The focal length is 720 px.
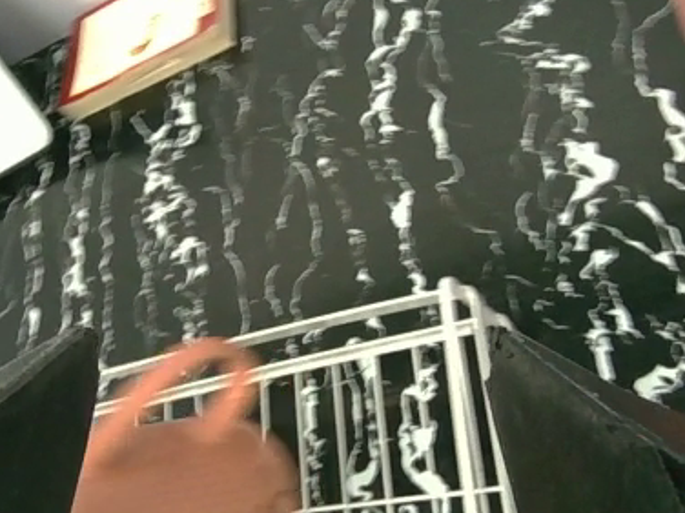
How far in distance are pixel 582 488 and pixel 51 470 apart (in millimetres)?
88

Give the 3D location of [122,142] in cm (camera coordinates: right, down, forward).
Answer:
(-21.0, -10.9, 67.1)

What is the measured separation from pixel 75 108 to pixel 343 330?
1.295 feet

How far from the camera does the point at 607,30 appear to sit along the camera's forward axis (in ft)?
1.576

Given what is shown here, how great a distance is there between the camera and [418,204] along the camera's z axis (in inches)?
19.72

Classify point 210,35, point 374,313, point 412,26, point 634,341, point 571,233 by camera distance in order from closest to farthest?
1. point 634,341
2. point 571,233
3. point 374,313
4. point 412,26
5. point 210,35

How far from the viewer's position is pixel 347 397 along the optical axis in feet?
1.560

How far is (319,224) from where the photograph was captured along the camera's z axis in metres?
0.533

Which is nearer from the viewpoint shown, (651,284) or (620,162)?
(651,284)

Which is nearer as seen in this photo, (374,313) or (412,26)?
(374,313)

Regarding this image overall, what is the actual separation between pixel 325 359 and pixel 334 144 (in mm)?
185

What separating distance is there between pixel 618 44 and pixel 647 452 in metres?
0.443

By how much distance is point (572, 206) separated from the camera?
0.450 meters

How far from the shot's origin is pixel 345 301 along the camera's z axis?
50.1 centimetres

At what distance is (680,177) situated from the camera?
427 millimetres

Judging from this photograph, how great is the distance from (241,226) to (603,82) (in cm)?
28.2

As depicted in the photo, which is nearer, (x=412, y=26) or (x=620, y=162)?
(x=620, y=162)

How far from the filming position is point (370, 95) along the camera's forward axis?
1.812ft

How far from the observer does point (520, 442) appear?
5.22 inches

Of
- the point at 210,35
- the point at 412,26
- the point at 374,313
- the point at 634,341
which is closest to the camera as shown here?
the point at 634,341

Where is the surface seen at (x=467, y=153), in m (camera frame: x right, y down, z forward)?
(0.085, -0.071, 0.497)

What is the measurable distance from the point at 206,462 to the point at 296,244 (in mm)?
286

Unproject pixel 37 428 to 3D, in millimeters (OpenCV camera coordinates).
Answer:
(-51, 29, 117)
